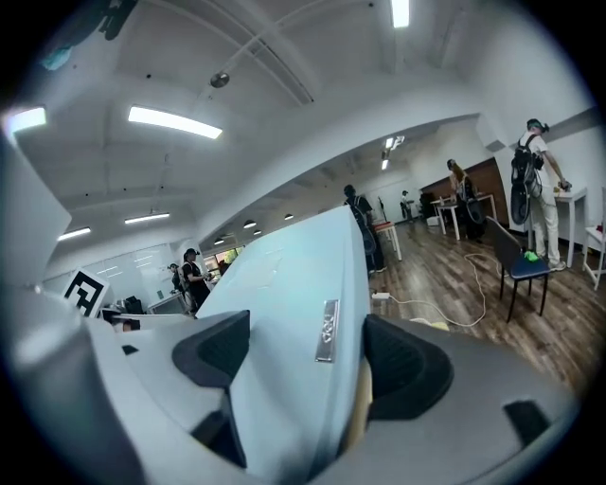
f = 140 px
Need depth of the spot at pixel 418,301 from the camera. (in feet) 4.4 feet, roughly.
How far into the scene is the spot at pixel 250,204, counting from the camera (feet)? That's 10.5 feet.
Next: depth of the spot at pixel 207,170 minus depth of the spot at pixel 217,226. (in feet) That's about -2.3 feet.
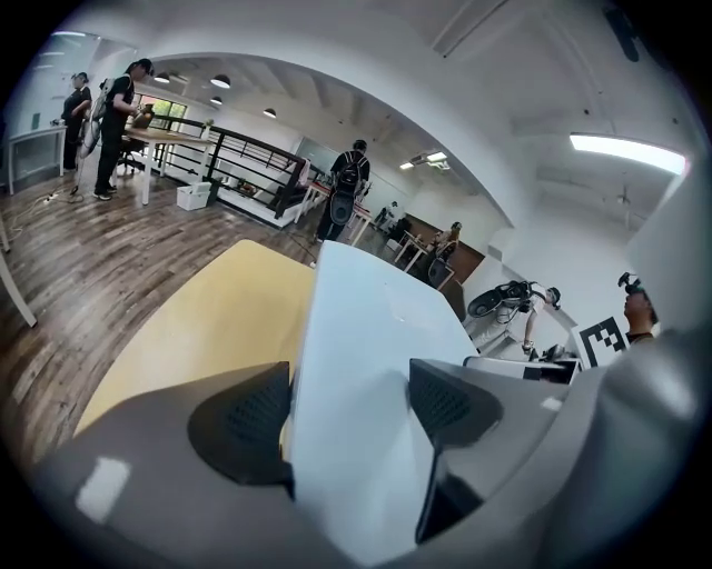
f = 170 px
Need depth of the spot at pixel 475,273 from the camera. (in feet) 9.9 feet, roughly.
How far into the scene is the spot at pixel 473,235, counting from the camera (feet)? That's 11.8 feet.
